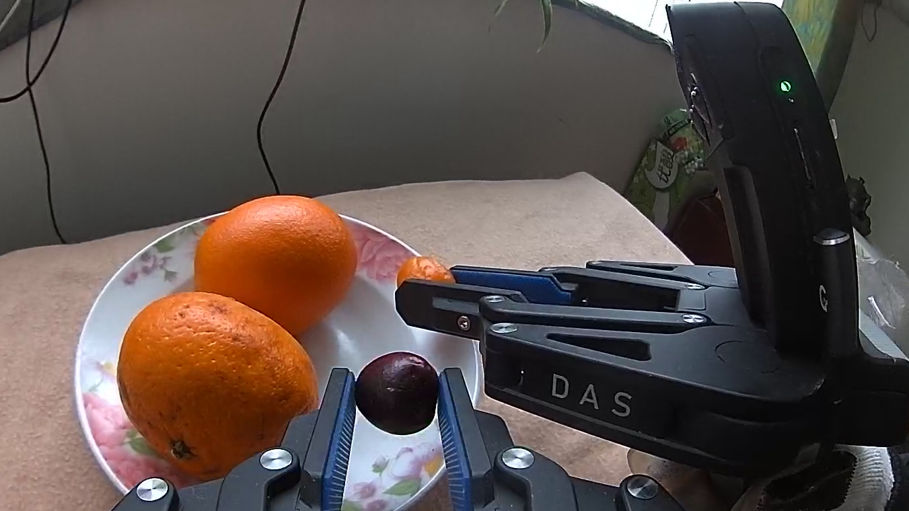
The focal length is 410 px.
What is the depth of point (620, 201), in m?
0.379
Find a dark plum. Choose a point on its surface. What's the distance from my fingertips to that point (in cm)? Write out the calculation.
Where the fingertips would meet: pixel (396, 382), depth ≈ 13.1 cm
Dark plum: pixel (398, 384), depth ≈ 11.1 cm
Forward = object depth − fingertip depth = 11.1 − 13.1 = -2.0 cm
Right of the fingertips ≈ 0.1 cm
Down from the fingertips ≈ -0.5 cm
Distance = √(forward² + right² + down²) = √((-2.0)² + 0.1² + (-0.5)²) = 2.1 cm
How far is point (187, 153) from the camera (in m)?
0.346
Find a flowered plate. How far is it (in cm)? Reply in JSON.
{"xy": [391, 472], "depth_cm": 13.8}
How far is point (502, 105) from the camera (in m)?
0.477
